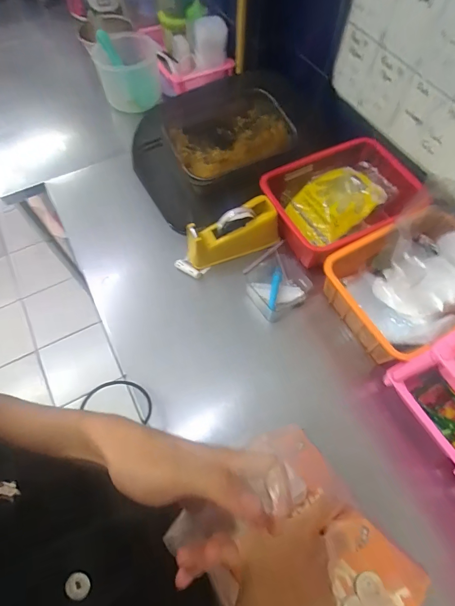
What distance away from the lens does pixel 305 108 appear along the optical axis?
2.975 ft

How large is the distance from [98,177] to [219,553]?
0.939m

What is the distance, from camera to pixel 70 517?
22.4 centimetres

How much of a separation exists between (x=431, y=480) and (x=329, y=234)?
50.5cm

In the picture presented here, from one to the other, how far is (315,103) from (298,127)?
0.227 feet

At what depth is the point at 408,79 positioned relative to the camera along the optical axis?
2.077 feet

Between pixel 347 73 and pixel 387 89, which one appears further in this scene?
pixel 347 73

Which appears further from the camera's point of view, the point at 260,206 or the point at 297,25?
the point at 297,25

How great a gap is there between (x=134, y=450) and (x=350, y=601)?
1.135 ft

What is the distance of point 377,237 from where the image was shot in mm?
643

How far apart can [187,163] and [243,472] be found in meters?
0.776

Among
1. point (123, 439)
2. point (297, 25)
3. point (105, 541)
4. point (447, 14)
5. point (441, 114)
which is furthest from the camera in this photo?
point (297, 25)

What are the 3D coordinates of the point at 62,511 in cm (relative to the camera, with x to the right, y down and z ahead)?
(-11.1, 14.0, 22.4)

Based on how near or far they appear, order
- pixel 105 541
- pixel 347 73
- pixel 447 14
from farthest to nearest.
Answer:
1. pixel 347 73
2. pixel 447 14
3. pixel 105 541

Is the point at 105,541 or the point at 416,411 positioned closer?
the point at 105,541

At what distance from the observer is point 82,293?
1798 millimetres

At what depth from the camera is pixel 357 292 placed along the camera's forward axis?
0.683 meters

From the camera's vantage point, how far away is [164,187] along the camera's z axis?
97.5 cm

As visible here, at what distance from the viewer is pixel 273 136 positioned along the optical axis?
79.7cm

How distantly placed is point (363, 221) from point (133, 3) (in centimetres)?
106.4

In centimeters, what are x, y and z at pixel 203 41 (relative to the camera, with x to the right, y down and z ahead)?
(-7.1, -77.4, 98.8)

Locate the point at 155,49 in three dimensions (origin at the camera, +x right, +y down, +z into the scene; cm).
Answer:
(-21.6, -76.4, 100.6)

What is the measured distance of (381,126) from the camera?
28.87 inches
